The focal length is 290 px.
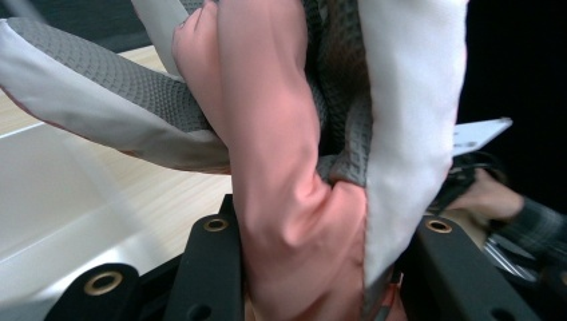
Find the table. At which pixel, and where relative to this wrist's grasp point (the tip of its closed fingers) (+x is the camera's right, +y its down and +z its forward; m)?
[166,214], offset (-0.143, 0.054, 0.216)

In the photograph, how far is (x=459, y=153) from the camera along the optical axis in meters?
0.38

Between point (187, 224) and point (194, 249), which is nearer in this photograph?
point (194, 249)

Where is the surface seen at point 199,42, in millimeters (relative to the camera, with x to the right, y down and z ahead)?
(-20, -29, 70)

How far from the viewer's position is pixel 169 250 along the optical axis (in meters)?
0.31

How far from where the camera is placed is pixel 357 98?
68 mm

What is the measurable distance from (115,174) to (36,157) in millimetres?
131

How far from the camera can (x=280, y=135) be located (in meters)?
0.07

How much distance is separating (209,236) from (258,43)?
4.6 cm

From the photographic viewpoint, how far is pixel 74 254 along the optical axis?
0.913 feet

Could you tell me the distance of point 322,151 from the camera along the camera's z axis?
0.269 ft

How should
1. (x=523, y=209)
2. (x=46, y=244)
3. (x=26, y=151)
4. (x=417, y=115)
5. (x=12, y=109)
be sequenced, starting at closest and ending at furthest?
(x=417, y=115), (x=26, y=151), (x=46, y=244), (x=12, y=109), (x=523, y=209)

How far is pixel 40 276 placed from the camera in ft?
0.86

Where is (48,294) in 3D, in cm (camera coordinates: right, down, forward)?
(-21.0, 12.0, 25.7)

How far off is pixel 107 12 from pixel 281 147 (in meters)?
1.71

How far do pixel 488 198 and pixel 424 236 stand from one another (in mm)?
448

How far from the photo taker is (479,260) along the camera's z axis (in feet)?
0.20

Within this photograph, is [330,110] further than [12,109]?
No
